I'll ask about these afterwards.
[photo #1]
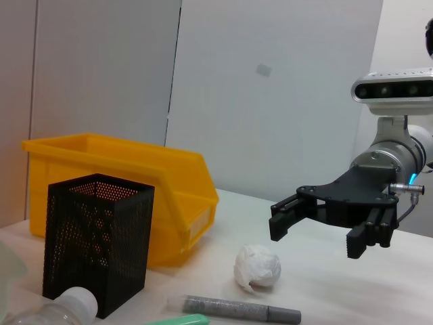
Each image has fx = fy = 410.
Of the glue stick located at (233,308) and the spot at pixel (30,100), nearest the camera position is the glue stick located at (233,308).
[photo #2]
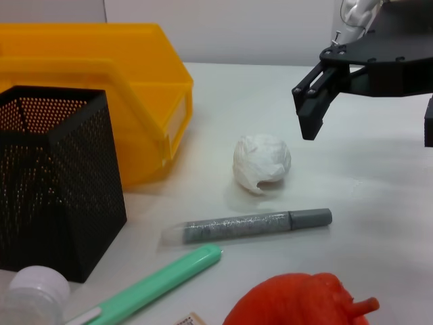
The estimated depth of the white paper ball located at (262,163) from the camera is 0.345 m.
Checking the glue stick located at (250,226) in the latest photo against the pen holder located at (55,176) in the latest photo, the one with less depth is the pen holder.
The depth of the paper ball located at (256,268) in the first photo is 0.445 m.
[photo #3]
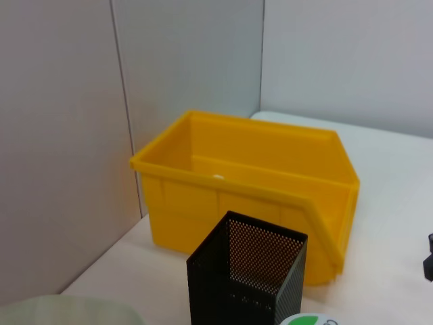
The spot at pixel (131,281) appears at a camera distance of 0.436 m.
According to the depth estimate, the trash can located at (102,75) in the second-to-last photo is 0.315 m from the camera.
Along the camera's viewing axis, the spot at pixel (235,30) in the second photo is 0.737 m out.
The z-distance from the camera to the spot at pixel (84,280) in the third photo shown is 0.440 m.
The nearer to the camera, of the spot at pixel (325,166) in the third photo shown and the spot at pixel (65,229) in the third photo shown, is the spot at pixel (65,229) in the third photo shown.
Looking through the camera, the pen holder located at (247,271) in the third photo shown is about 0.378 m away.
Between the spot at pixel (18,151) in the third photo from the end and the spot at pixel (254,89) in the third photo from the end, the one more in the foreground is the spot at pixel (18,151) in the third photo from the end.
